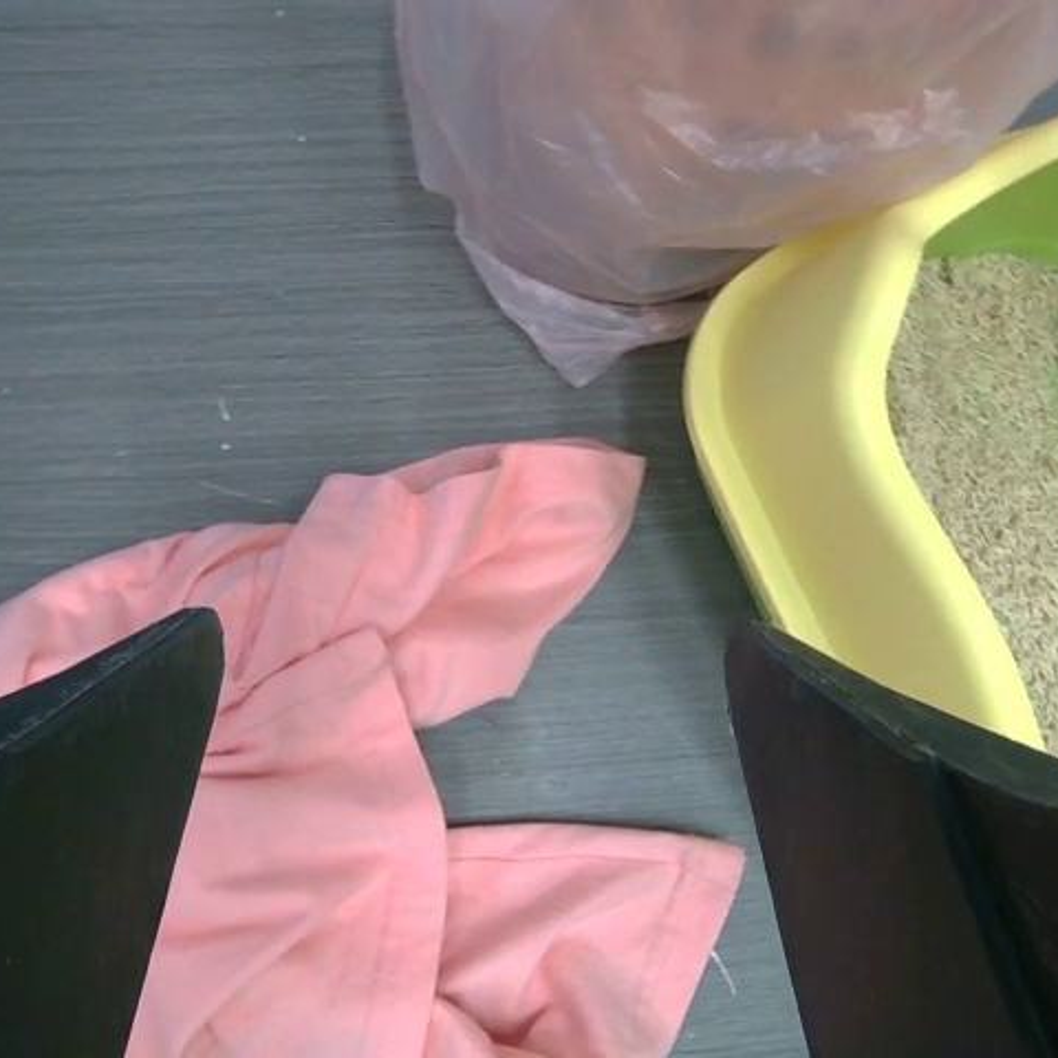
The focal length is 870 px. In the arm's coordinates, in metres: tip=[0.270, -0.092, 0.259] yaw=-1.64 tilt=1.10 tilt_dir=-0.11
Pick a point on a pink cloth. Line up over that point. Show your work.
Pink cloth: at (338, 926)
Going straight down, the gripper lands at: (433, 686)
Offset right in the image ~ -0.036 m
Offset up in the image ~ -0.093 m
Image right, in the arm's axes = (cos(yaw), sin(yaw)) = (cos(-1.64), sin(-1.64)) = (-0.069, -0.998)
Image up, in the arm's axes = (-sin(yaw), cos(yaw)) = (0.998, -0.069)
Move = offset right * image right + offset up * image up = -0.036 * (-0.069, -0.998) + (-0.093) * (0.998, -0.069) = (-0.090, 0.042) m
Target = tip + move = (0.270, -0.092) + (-0.090, 0.042) = (0.180, -0.050) m
Length of the move = sqrt((-0.090)**2 + 0.042**2) = 0.099 m
Lined up before moving (within 0.02 m)? 0.099 >= 0.02, so no
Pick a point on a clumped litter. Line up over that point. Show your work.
Clumped litter: at (1043, 457)
Going straight down, the gripper lands at: (433, 686)
Offset right in the image ~ 0.294 m
Offset up in the image ~ 0.112 m
Image right, in the arm's axes = (cos(yaw), sin(yaw)) = (cos(-1.64), sin(-1.64)) = (-0.069, -0.998)
Image up, in the arm's axes = (-sin(yaw), cos(yaw)) = (0.998, -0.069)
Move = offset right * image right + offset up * image up = 0.294 * (-0.069, -0.998) + 0.112 * (0.998, -0.069) = (0.091, -0.301) m
Target = tip + move = (0.270, -0.092) + (0.091, -0.301) = (0.361, -0.393) m
Length of the move = sqrt(0.091**2 + (-0.301)**2) = 0.314 m
Lined up before moving (within 0.02 m)? 0.314 >= 0.02, so no
